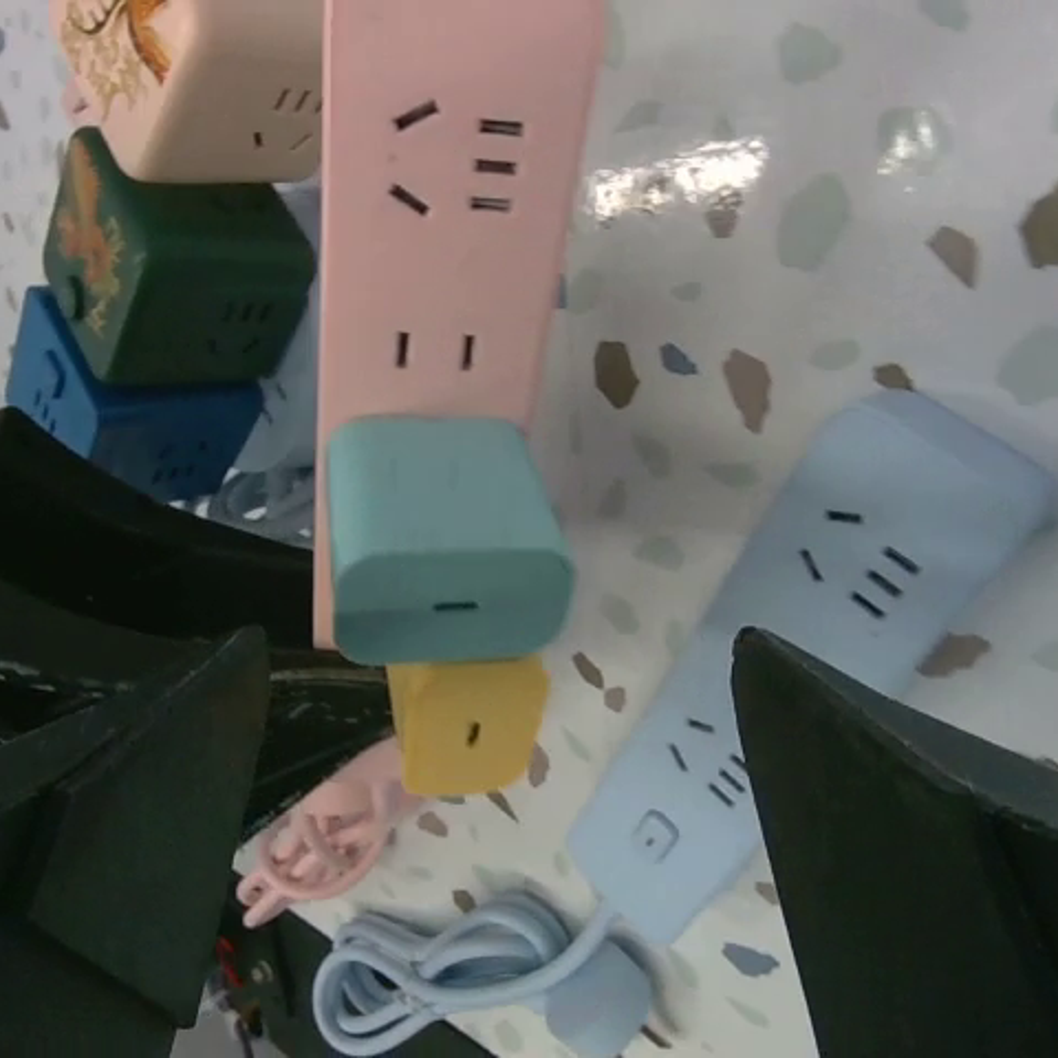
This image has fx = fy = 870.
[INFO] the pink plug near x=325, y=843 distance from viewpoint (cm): 37.8
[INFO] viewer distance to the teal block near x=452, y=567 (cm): 14.4
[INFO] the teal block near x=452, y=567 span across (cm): 3.9
